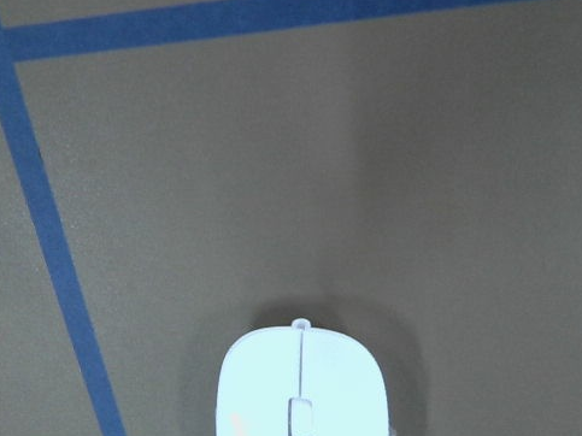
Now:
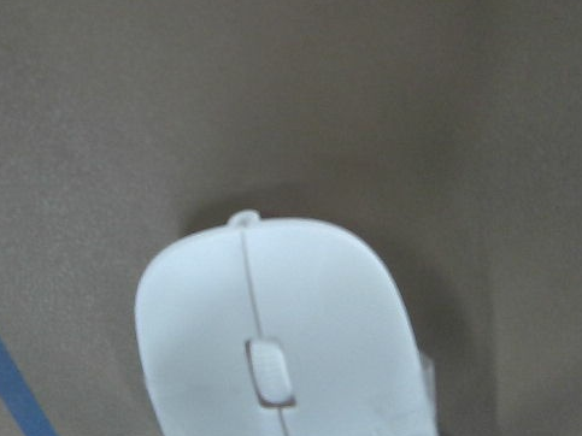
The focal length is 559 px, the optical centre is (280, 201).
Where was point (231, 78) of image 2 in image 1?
[357, 223]
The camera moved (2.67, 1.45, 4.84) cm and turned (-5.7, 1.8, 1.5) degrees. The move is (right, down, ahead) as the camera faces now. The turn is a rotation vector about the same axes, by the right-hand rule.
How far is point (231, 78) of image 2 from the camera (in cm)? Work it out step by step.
Match in image 1: (357, 223)
Lens distortion: small
Corrected for the turn = (357, 223) rotated by (5.7, -1.8, -1.5) degrees = (339, 166)
Parallax in x = 339 − 231 = 108 px
Pixels from centre = 339 − 280 = 59 px
Depth = (focal length × move right − pixels from centre × move ahead) ÷ parallax = (559 × 2.67 − 59 × 4.84) ÷ 108 = (1492.53 − 285.56) ÷ 108 = 1206.97 ÷ 108 = 11.2 cm
